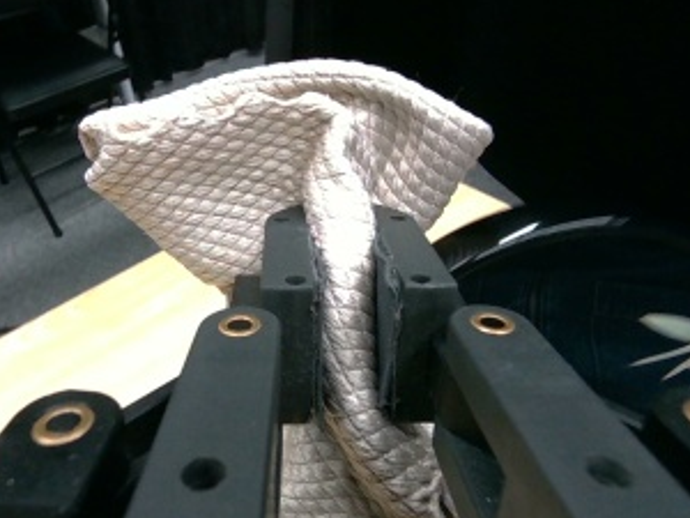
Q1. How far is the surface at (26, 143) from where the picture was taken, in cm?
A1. 182.1 centimeters

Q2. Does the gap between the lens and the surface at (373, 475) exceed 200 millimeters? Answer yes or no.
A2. No

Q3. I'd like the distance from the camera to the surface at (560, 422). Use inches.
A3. 2.3 inches

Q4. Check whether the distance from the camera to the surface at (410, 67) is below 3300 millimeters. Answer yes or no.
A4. Yes

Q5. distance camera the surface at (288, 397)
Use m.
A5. 0.086 meters

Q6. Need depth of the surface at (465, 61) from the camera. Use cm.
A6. 122.2 centimeters

